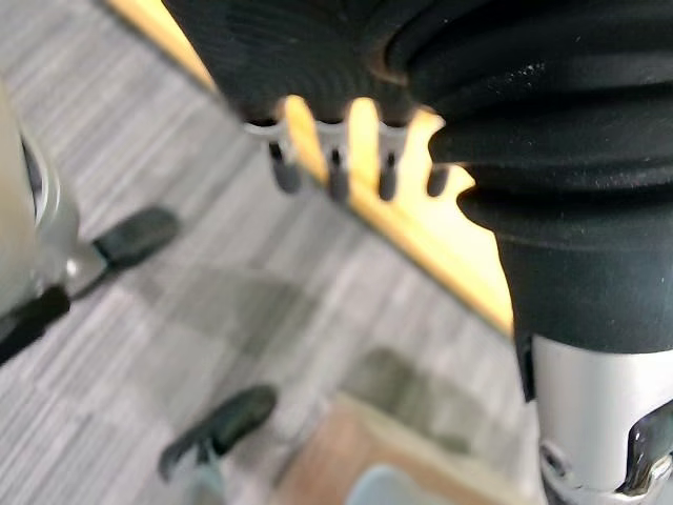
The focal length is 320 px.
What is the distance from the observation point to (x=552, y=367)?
0.08 meters

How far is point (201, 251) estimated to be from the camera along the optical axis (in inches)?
20.51

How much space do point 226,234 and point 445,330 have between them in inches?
19.02

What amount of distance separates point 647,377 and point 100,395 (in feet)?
1.99

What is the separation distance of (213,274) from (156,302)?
0.308 feet

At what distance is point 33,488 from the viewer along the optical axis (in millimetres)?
429

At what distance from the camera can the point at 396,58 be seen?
68 millimetres

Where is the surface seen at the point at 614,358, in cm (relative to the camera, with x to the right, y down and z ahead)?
(5.6, 2.0, 6.6)

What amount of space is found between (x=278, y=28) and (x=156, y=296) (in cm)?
52.2

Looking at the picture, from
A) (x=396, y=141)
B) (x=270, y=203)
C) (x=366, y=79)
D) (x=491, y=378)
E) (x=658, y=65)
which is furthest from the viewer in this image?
(x=491, y=378)

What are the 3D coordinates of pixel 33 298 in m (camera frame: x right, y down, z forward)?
(-0.202, 0.024, 0.204)

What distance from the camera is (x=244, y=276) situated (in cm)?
54.2

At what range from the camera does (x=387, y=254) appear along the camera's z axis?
0.64 meters

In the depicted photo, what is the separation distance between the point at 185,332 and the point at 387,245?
393 mm

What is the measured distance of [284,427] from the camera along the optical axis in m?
0.55

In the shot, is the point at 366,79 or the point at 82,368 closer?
the point at 366,79

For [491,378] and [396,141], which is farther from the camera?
[491,378]

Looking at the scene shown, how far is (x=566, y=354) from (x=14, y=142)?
0.847 feet

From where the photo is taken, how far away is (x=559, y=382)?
0.08m

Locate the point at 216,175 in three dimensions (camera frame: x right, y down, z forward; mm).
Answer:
(-217, -144, 531)

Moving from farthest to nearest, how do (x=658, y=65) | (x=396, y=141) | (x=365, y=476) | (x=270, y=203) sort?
1. (x=270, y=203)
2. (x=365, y=476)
3. (x=396, y=141)
4. (x=658, y=65)

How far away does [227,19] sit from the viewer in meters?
0.07
